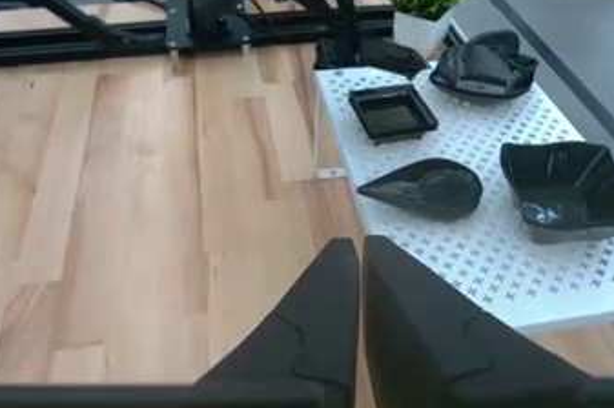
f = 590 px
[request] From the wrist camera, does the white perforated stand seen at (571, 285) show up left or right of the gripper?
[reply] right
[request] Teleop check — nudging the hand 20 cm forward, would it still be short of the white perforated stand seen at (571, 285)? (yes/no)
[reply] yes
